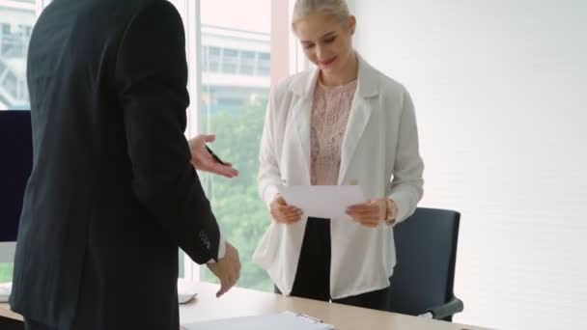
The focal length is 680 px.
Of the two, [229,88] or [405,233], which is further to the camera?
[229,88]

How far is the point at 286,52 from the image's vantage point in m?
4.48

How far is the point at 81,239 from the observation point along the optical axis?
122 cm

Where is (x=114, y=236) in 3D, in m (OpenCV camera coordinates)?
(-0.32, 0.13, 1.21)

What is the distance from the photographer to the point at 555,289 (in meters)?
3.59

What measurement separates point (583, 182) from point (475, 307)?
37.2 inches

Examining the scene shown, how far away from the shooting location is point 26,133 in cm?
204

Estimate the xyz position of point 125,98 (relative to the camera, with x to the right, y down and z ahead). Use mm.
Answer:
(-296, -116, 1191)

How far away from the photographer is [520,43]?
3.65m

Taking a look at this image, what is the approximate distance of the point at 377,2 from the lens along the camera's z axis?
4.21 m

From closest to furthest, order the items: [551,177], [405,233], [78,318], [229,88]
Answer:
[78,318] < [405,233] < [551,177] < [229,88]

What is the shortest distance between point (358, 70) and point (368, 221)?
0.52 metres

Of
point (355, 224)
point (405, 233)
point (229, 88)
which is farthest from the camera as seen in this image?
point (229, 88)

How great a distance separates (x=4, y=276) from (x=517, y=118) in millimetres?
2721

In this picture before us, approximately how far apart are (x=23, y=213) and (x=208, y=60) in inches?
110

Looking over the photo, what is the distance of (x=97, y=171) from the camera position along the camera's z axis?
121 centimetres

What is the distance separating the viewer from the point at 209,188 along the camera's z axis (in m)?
4.15

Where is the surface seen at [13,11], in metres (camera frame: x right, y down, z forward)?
(-1.29, -0.71, 3.14)

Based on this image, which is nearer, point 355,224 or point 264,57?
point 355,224

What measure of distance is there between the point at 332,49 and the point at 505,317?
7.57 feet

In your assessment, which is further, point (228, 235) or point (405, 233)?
point (228, 235)

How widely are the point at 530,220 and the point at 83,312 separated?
9.65 ft

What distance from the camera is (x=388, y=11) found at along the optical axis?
4.17 m
